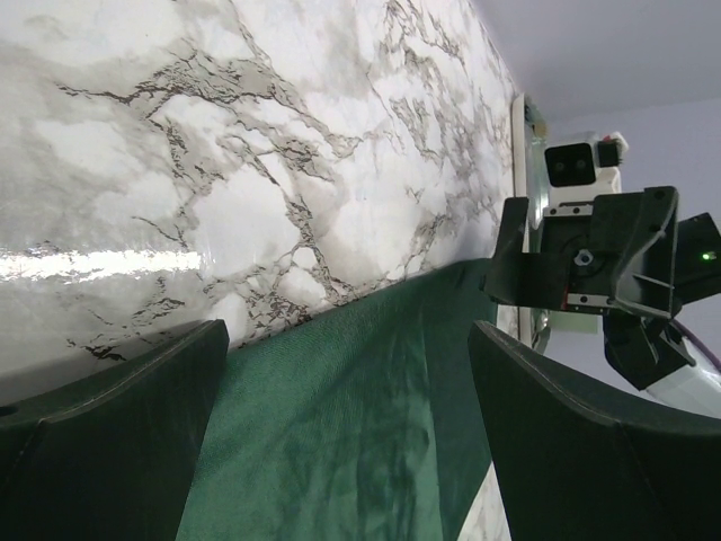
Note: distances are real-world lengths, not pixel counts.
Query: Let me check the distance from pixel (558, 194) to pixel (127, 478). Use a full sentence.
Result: The segment joining pixel (558, 194) and pixel (127, 478) has a length of 41 cm.
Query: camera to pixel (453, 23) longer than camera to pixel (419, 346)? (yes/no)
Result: Yes.
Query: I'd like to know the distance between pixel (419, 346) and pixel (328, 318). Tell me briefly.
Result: distance from pixel (419, 346) to pixel (328, 318) is roughly 12 cm
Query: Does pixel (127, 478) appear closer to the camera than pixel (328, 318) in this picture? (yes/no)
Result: Yes.
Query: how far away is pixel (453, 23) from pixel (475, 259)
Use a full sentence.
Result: Pixel (453, 23) lies at a distance from pixel (475, 259) of about 23 cm.
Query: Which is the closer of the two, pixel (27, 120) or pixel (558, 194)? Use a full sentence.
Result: Pixel (27, 120) and pixel (558, 194) differ in depth, and the closer of them is pixel (27, 120).
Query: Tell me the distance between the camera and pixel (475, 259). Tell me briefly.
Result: The camera sees pixel (475, 259) at a depth of 46 cm.
